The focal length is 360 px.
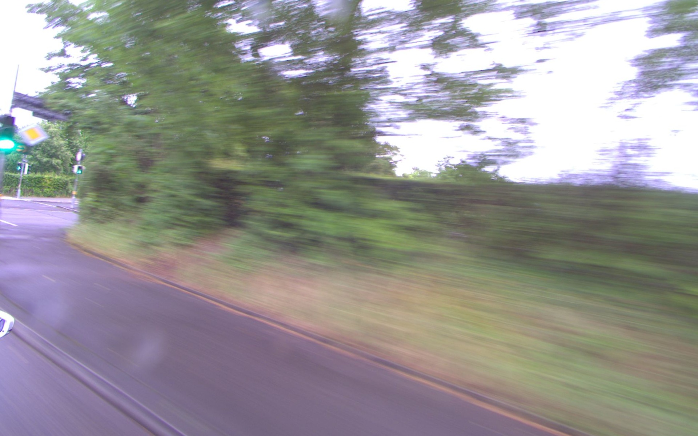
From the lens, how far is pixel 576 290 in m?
4.04

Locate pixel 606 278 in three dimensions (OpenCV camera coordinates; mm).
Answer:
(2705, 516, 3793)

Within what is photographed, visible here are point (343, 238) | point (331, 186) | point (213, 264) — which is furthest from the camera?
point (213, 264)

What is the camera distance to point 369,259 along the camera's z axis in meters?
5.31

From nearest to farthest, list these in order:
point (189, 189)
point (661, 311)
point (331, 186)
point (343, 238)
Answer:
point (661, 311) → point (343, 238) → point (331, 186) → point (189, 189)

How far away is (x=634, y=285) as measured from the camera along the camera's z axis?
3915mm

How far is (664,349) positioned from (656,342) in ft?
0.29

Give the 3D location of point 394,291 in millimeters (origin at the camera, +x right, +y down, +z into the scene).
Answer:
(574, 812, 4707)

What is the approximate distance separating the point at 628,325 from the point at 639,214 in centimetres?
133

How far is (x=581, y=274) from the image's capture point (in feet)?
13.6

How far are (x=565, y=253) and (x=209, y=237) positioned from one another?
6.70 m

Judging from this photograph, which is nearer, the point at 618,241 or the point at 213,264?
the point at 618,241

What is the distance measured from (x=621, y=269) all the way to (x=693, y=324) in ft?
2.47

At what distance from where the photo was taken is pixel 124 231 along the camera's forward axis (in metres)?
9.10

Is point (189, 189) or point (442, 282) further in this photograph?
point (189, 189)

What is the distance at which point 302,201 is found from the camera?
579cm

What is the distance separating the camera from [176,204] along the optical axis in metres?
7.88

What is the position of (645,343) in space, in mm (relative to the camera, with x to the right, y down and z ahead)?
(2794, 1054, 3400)

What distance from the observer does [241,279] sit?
587 centimetres

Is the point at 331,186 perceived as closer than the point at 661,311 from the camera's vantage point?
No

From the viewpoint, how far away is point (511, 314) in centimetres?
399

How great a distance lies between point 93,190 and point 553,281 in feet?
36.5

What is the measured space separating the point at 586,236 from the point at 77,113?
12.8 m
